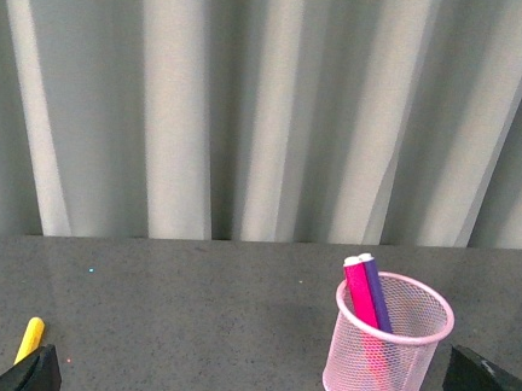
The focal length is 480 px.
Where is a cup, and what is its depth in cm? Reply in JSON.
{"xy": [390, 351], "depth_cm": 36.0}
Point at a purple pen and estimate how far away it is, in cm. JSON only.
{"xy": [376, 290], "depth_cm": 37.8}
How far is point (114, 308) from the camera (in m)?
0.530
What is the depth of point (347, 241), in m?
0.682
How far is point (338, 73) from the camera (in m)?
0.588
